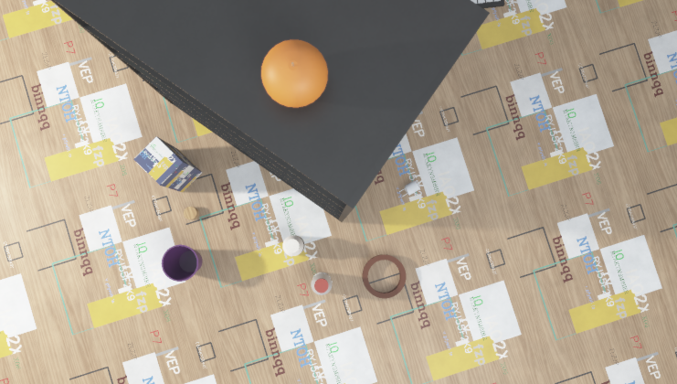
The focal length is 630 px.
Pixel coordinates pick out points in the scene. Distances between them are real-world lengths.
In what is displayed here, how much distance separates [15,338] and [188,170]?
1.855 feet

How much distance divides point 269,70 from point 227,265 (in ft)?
2.60

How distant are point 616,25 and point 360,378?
1036 millimetres

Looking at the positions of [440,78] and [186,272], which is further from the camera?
[186,272]

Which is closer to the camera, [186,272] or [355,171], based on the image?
[355,171]

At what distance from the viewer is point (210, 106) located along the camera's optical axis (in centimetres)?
80.0

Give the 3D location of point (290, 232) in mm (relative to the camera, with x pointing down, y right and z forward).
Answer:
(94, -112, 1454)

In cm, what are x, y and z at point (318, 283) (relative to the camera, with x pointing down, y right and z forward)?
(19.5, -4.3, 132.6)

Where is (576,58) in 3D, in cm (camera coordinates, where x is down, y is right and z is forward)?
(-32.0, 57.0, 149.7)

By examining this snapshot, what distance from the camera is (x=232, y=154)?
1.47 metres

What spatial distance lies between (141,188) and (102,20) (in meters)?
0.70

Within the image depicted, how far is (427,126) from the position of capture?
58.20 inches

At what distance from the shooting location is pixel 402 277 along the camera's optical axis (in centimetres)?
142.7

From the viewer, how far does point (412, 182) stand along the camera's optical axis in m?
1.45

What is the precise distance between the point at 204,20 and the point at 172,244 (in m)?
0.76

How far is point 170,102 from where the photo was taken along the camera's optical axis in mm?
1467

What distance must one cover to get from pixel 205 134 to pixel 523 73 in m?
0.77

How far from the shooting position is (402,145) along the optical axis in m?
1.47

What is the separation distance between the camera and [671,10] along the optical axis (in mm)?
1510

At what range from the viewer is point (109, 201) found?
145.2 centimetres
